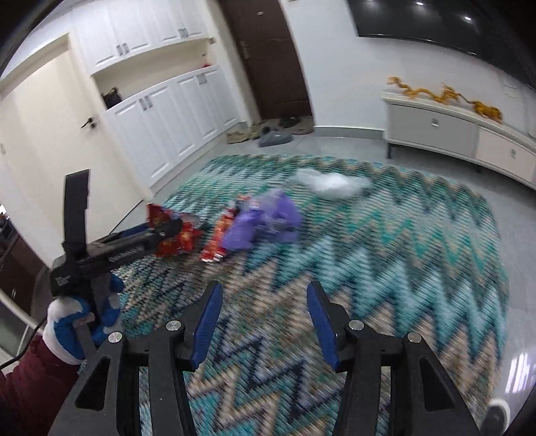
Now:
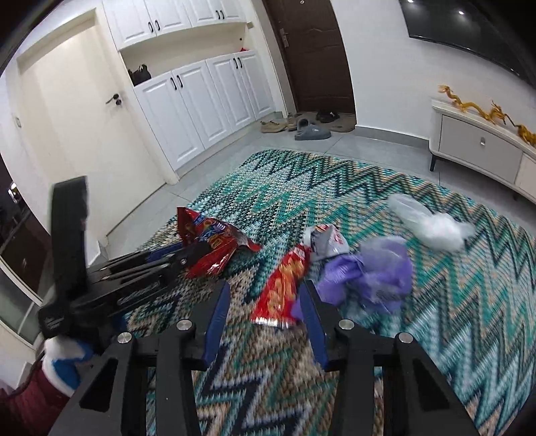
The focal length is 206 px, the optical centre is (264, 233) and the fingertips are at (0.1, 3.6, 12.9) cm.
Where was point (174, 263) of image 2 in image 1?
[154, 233]
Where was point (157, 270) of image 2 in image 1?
[141, 237]
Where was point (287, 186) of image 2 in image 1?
[245, 182]
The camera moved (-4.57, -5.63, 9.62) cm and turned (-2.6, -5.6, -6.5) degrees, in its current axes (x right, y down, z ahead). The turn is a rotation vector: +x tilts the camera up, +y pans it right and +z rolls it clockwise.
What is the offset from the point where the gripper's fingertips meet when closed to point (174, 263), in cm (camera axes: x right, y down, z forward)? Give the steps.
Match in image 1: (154, 233)
Lens distortion: too large to triangulate
Depth ≈ 15.6 cm
Right of the camera ≈ -7.4 cm
Down from the camera ≈ 2.4 cm
Offset = (right, down, depth) - fingertips = (-7.4, 2.4, 15.6) - (0.1, 3.6, 12.9) = (-7.5, -1.2, 2.7) cm
Between the fingers? no
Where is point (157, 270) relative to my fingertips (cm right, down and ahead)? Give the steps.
Match in image 1: (141, 237)
Lens distortion: too large to triangulate
Depth ≈ 12.9 cm
Right of the camera ≈ -7.5 cm
Down from the camera ≈ 2.5 cm
Offset = (right, down, depth) - fingertips = (-7.5, 2.5, 12.9) - (0.1, 3.6, 12.9) = (-7.6, -1.1, 0.0) cm
Between the fingers? no
